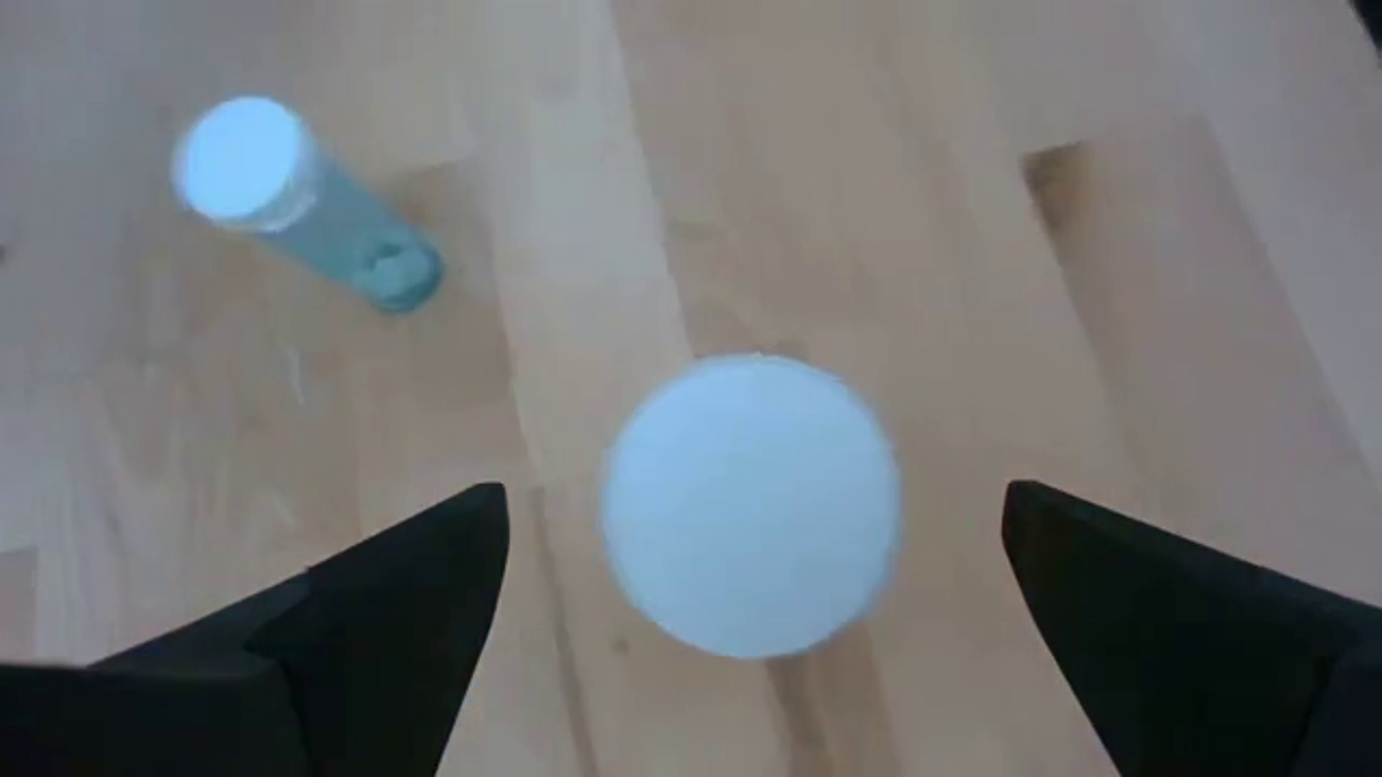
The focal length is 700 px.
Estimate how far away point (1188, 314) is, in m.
0.164
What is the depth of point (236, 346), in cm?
19.5
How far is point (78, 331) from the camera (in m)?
0.203
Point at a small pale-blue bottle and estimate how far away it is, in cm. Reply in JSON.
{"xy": [262, 182], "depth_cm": 13.3}
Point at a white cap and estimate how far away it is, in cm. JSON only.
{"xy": [750, 508], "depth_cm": 10.3}
